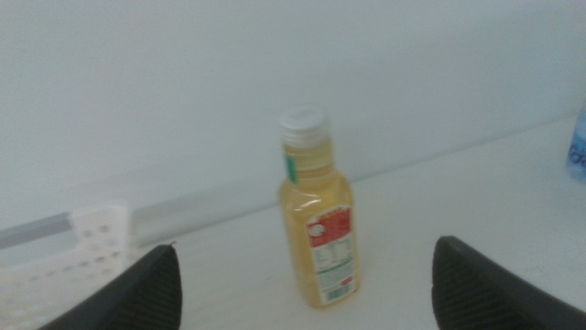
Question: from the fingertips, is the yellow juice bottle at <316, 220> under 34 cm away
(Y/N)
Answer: Y

